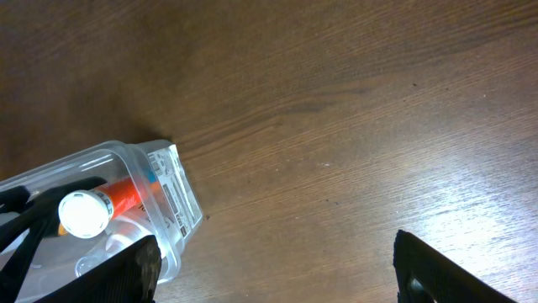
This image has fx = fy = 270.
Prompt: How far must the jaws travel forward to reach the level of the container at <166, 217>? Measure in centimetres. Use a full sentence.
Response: To be level with the container at <166, 217>, the gripper must still advance 13.1 cm.

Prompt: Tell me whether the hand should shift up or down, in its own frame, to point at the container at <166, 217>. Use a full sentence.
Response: For pointing at the container at <166, 217>, the required vertical shift in the gripper's frame is down.

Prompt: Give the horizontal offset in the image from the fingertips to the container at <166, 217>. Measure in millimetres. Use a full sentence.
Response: The lateral offset of the container at <166, 217> from the gripper fingertips is 93 mm left.

